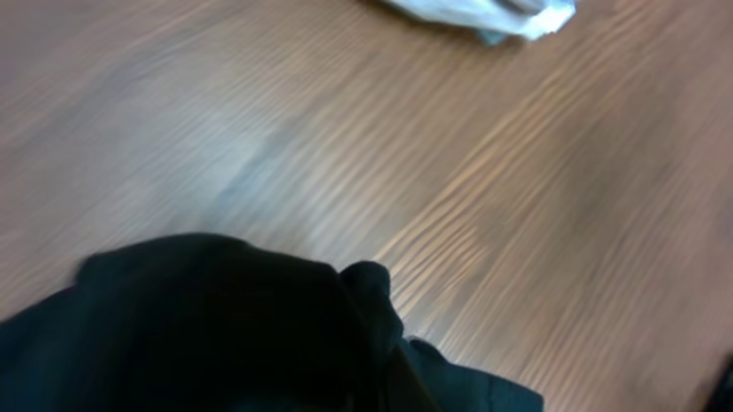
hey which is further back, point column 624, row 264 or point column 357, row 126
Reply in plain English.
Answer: Ranking point column 624, row 264 and point column 357, row 126 by depth, the farther comes out as point column 624, row 264.
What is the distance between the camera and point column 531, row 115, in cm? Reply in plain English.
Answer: The distance between the camera and point column 531, row 115 comes out to 34.7 cm.
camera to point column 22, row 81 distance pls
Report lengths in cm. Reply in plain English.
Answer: In this image, the depth of point column 22, row 81 is roughly 23.4 cm.
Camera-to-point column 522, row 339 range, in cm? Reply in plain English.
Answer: In this image, the depth of point column 522, row 339 is roughly 32.8 cm.
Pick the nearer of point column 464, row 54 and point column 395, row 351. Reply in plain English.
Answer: Between point column 464, row 54 and point column 395, row 351, the one that comes first in depth is point column 395, row 351.
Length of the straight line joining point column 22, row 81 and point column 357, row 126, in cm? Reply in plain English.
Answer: Measured point to point, point column 22, row 81 and point column 357, row 126 are 22.1 cm apart.
